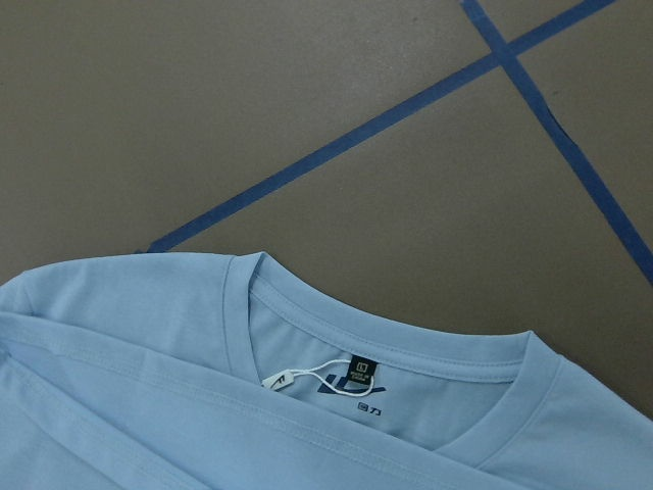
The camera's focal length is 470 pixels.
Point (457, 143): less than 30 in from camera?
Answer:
Yep.
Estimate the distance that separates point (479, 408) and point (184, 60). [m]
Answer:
0.299 m.
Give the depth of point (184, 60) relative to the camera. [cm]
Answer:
33.7 cm.
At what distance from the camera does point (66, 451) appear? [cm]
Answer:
29.6 cm.
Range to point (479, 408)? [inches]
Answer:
10.1 in.
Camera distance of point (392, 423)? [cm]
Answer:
26.4 cm.
